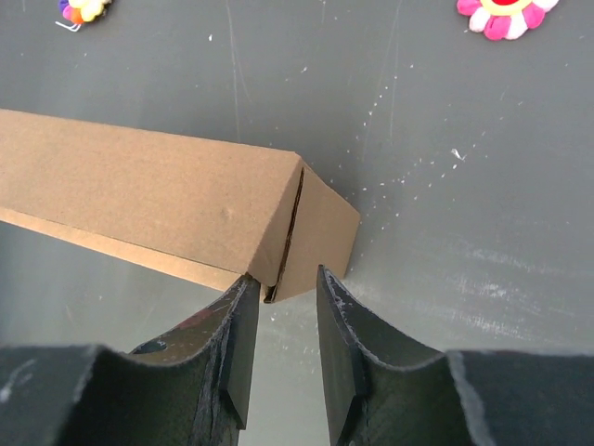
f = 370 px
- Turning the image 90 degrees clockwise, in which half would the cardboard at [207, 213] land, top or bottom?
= top
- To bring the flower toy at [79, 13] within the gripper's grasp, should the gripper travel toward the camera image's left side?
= yes
